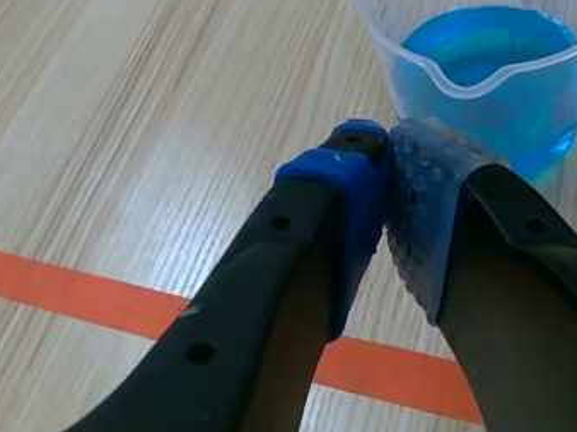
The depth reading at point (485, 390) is 95 millimetres.
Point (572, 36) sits 253 millimetres from the camera.
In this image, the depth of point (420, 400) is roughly 234 millimetres.
